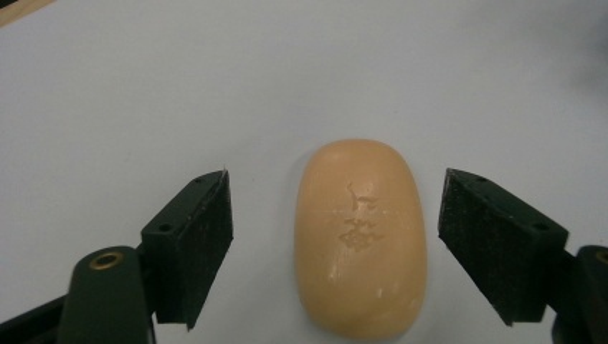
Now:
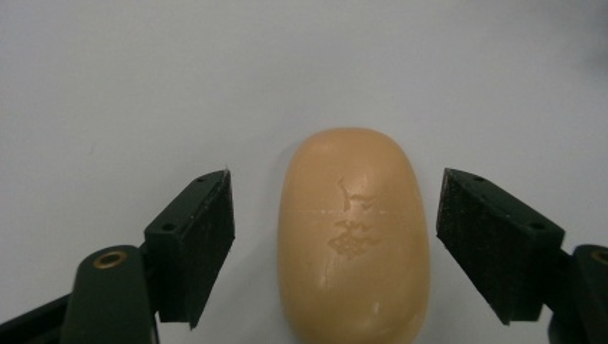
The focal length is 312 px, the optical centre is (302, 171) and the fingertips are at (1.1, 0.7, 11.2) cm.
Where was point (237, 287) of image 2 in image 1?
[257, 277]
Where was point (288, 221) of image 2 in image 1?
[304, 219]
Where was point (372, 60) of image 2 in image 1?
[377, 78]
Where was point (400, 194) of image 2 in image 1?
[402, 197]
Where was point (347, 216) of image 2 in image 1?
[355, 215]
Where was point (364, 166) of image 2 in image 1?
[370, 173]
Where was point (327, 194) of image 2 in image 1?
[338, 196]
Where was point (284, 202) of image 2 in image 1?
[300, 204]
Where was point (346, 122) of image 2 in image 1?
[354, 134]
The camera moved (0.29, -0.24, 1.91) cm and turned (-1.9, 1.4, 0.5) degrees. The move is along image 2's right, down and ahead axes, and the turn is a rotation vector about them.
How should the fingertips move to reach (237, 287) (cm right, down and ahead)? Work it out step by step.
Match in image 1: (257, 277)
Lens distortion: small
Corrected for the turn = (257, 277) rotated by (1.9, -1.4, -0.5) degrees = (251, 266)
Disparity in y = 266 - 287 = -21 px
Pixels from centre = 266 - 171 = 95 px
Depth = (focal length × move down - pixels from centre × move ahead) / disparity = (312 × (-0.24) - 95 × 1.91) / (-21) = (-74.88 - 181.45) / (-21) = -256.33 / (-21) = 12.2 cm
Right of the camera = (x - centre x) × depth / focal length = (237 - 302) × 12.2 / 312 = -2.5 cm
Down from the camera = (y - centre y) × depth / focal length = (287 - 171) × 12.2 / 312 = 4.5 cm
From the fingertips = (right, down, depth) - fingertips = (-2.5, 4.5, 12.2) - (1.1, 0.7, 11.2) = (-3.6, 3.8, 1.0) cm
Is that point where the fingertips would close? no
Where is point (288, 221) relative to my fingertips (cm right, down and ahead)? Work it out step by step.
Match in image 1: (304, 219)
Lens distortion: small
Corrected for the turn = (304, 219) rotated by (1.9, -1.4, -0.5) degrees = (297, 208)
Disparity in y = 208 - 221 = -13 px
Pixels from centre = 208 - 171 = 37 px
Depth = (focal length × move down - pixels from centre × move ahead) / disparity = (312 × (-0.24) - 37 × 1.91) / (-13) = (-74.88 - 70.67) / (-13) = -145.55 / (-13) = 11.2 cm
Right of the camera = (x - centre x) × depth / focal length = (288 - 302) × 11.2 / 312 = -0.5 cm
Down from the camera = (y - centre y) × depth / focal length = (221 - 171) × 11.2 / 312 = 1.8 cm
From the fingertips = (right, down, depth) - fingertips = (-0.5, 1.8, 11.2) - (1.1, 0.7, 11.2) = (-1.6, 1.1, 0.0) cm
Is that point where the fingertips would close? maybe
